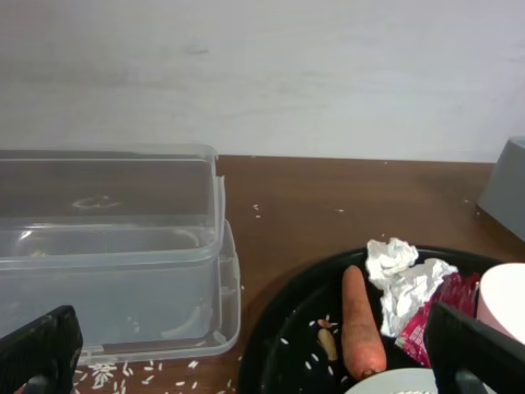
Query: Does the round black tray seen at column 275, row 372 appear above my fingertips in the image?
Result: no
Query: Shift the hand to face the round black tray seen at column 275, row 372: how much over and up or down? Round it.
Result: right by 2 cm / down by 16 cm
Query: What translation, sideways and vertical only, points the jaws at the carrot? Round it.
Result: right by 8 cm / down by 14 cm
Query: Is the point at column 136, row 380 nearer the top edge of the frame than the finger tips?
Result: no
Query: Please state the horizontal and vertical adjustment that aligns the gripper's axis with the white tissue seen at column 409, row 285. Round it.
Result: right by 14 cm / down by 14 cm
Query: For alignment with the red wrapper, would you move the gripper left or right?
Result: right
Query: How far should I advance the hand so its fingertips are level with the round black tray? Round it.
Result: about 11 cm
